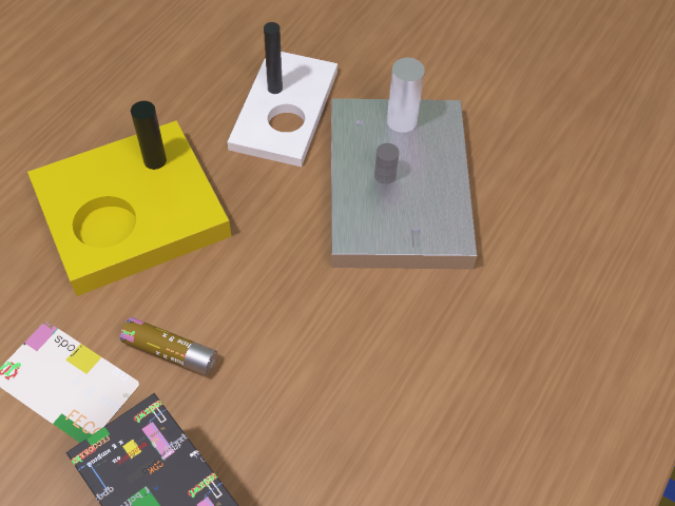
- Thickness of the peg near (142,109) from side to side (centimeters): 1.7
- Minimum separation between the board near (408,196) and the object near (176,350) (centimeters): 10.6
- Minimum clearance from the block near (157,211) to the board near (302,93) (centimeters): 3.0
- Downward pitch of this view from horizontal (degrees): 57
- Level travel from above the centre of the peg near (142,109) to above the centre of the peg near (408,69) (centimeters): 19.5
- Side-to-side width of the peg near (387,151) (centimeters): 1.7
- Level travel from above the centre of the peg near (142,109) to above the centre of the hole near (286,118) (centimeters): 11.2
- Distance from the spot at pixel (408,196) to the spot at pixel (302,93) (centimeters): 13.8
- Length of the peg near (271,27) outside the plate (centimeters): 6.6
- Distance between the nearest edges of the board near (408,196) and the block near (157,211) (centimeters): 7.4
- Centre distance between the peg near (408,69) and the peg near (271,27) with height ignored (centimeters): 11.0
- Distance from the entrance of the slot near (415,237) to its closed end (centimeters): 0.4
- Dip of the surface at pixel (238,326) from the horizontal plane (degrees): 0
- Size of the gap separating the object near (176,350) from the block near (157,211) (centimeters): 4.0
